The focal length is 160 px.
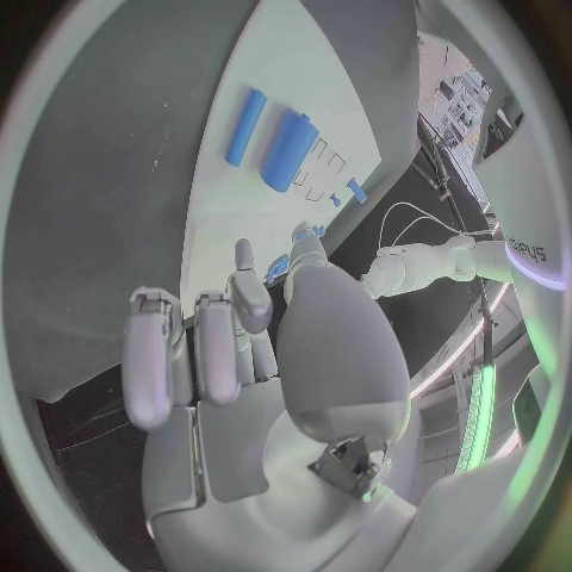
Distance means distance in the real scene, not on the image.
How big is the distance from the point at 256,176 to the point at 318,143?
0.254 feet

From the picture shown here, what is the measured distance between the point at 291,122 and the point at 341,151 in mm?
135

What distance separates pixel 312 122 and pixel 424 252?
1.481 feet

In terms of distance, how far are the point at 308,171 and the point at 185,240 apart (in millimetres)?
162

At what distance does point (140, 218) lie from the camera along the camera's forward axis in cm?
10.6

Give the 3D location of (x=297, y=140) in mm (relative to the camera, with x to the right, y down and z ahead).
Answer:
(15, -101, 118)

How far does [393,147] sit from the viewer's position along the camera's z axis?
289 millimetres

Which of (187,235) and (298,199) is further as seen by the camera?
(298,199)

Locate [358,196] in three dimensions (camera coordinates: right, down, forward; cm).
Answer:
(15.2, -14.0, 27.6)

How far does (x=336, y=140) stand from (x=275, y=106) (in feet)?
0.377

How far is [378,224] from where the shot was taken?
0.684 meters

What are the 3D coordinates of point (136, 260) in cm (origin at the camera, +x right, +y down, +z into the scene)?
(-15.4, -2.1, 13.1)

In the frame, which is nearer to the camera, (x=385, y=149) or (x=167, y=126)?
(x=167, y=126)

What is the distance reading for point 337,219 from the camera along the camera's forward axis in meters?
0.464

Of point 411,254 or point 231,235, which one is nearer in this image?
point 231,235

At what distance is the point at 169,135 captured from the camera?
0.079 meters

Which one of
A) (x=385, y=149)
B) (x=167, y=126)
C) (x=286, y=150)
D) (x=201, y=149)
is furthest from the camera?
(x=385, y=149)

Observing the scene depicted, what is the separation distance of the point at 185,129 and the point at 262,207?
0.132 m

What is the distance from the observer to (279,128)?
12.3cm

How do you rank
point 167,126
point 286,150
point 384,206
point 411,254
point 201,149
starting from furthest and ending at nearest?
point 384,206
point 411,254
point 286,150
point 201,149
point 167,126

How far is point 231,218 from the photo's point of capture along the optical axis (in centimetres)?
18.5

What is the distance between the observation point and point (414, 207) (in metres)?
0.572

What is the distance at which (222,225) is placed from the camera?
184mm
